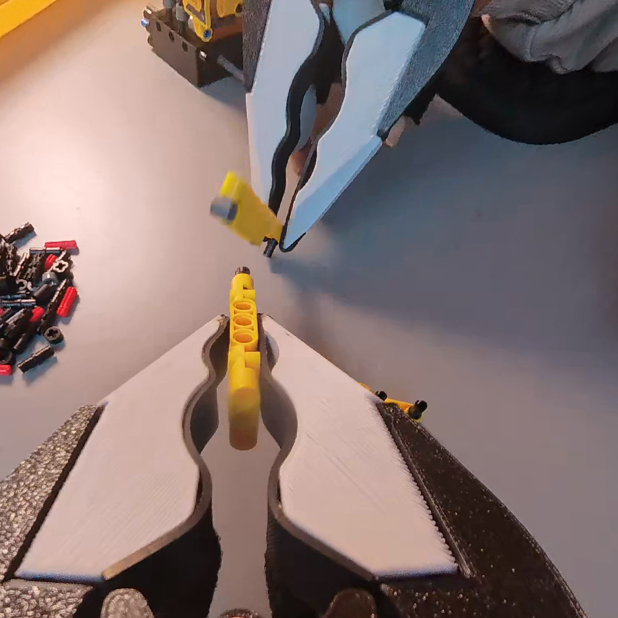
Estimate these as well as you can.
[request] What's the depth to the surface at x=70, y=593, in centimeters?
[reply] I'd say 5.2 cm.
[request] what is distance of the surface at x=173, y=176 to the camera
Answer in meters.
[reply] I'd estimate 0.263 m.
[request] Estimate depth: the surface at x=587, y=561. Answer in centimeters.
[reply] It's about 16.7 cm away.
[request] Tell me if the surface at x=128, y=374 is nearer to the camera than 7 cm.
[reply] No.
